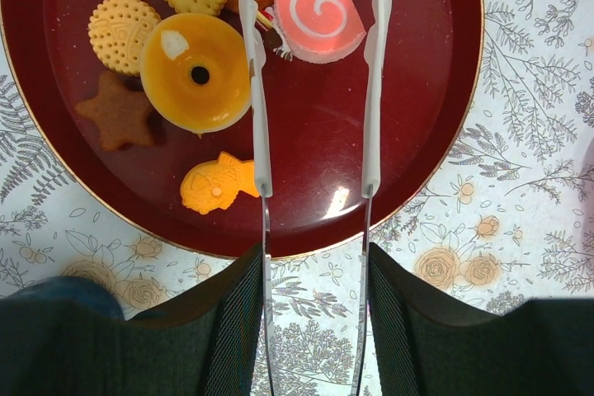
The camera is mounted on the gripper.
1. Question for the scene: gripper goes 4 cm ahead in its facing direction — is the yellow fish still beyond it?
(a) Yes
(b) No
(a) Yes
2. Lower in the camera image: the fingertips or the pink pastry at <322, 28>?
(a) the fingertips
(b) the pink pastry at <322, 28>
(a) the fingertips
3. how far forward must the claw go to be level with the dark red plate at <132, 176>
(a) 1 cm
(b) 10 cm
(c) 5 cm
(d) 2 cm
(b) 10 cm
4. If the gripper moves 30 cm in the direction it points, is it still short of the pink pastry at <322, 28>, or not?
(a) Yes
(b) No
(b) No
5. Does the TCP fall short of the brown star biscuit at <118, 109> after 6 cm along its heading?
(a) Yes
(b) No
(a) Yes
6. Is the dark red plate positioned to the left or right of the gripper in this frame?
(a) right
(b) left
(b) left
